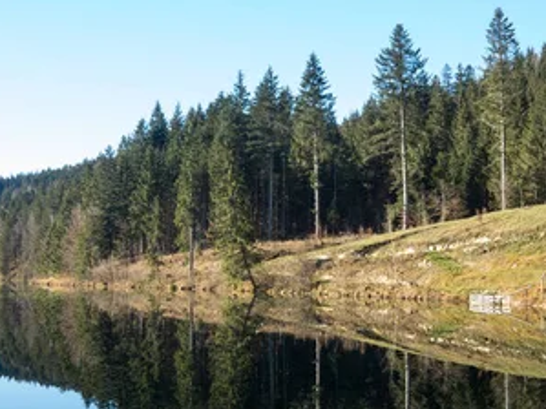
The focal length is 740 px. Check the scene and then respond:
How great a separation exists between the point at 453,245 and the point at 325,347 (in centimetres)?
2907

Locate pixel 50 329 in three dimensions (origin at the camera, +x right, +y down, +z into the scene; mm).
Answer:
(-14819, 8336, 48058)

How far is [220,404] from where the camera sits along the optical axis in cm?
2343

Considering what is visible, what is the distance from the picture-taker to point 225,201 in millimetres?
72800

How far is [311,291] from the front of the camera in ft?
227

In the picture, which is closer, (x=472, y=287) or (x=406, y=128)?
(x=472, y=287)

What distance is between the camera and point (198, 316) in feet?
173

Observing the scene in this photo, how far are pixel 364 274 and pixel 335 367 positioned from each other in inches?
1379

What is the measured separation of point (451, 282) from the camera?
58.0 metres

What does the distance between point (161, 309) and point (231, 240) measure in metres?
13.4

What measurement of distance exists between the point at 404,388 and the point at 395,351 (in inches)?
332

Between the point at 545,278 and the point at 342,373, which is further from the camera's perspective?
the point at 545,278

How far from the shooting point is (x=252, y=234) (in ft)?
234

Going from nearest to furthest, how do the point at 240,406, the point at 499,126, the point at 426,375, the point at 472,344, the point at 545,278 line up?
1. the point at 240,406
2. the point at 426,375
3. the point at 472,344
4. the point at 545,278
5. the point at 499,126

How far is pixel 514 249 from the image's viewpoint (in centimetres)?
5741

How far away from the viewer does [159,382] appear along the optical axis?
27.4 metres

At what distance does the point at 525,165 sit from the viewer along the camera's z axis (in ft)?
274

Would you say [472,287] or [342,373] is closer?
[342,373]

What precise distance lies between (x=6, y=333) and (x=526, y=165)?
58631 millimetres

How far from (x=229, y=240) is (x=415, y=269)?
18.7 m

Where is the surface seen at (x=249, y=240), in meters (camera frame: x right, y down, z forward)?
(-2.33, 3.40, 70.91)

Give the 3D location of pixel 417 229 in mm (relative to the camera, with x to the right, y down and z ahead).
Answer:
(13310, 2306, 71137)

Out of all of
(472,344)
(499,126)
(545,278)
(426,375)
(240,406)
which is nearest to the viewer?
(240,406)
